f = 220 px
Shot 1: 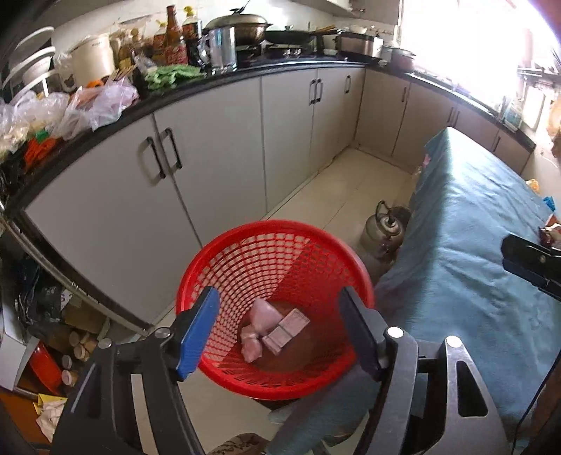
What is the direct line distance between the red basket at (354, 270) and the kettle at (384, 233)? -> approx 79.0 cm
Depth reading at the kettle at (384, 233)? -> Somewhere near 91.0 cm.
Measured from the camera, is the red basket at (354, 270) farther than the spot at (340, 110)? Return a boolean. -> False
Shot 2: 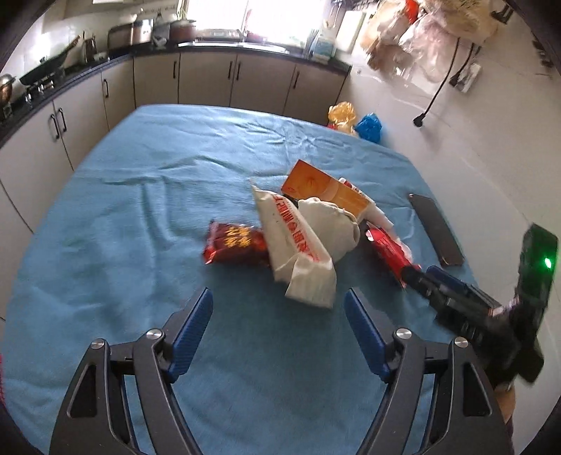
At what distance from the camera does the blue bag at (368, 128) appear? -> About 74.6 cm from the camera.
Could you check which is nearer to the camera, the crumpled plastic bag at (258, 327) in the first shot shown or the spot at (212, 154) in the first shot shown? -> The crumpled plastic bag at (258, 327) in the first shot shown, it seems.
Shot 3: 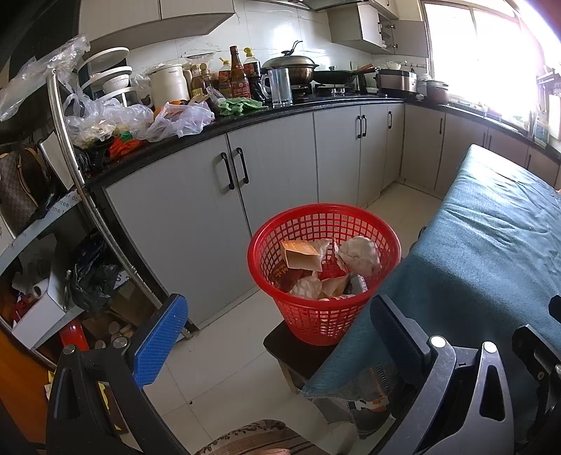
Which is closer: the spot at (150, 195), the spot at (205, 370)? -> The spot at (150, 195) is nearer the lens.
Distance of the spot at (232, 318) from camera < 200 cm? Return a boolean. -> True
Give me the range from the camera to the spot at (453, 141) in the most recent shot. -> 110.8 cm from the camera.
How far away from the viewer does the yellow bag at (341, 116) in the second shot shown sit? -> Somewhere near 76.5 cm.
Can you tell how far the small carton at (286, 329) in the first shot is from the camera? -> Depth: 31.8 cm.
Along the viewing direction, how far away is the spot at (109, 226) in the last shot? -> It's roughly 46.8 cm from the lens.
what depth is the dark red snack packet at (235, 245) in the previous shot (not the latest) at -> Estimated at 17.4 cm.
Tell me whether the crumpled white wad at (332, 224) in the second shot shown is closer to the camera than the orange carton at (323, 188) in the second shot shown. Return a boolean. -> True
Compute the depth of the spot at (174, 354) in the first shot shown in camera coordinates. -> Depth: 6.4 cm.
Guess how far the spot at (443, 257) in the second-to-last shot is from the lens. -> Depth: 27.0 cm.
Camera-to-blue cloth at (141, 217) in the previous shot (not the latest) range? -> 19.8 cm from the camera.
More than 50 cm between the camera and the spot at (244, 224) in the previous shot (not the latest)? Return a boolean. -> False
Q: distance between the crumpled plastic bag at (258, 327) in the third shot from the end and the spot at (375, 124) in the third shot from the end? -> roughly 168.5 cm
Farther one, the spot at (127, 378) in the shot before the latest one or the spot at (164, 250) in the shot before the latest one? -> Looks like the spot at (164, 250) in the shot before the latest one.
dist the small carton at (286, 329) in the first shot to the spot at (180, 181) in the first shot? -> I get 49.4 cm.
